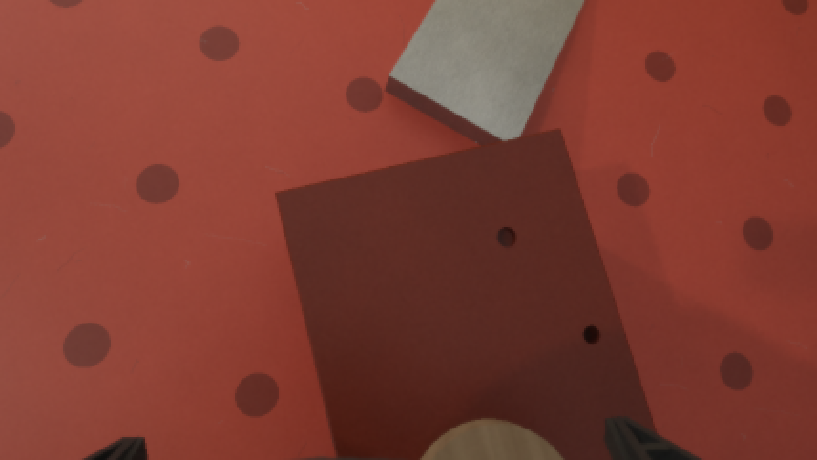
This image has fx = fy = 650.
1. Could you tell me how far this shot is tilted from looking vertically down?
12 deg
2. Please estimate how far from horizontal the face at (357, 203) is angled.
0 deg
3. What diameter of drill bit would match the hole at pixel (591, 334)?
0.005 m
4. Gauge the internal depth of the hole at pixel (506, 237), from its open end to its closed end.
0.004 m
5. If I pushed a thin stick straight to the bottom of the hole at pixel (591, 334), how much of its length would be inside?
0.006 m
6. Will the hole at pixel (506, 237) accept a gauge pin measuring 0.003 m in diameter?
yes
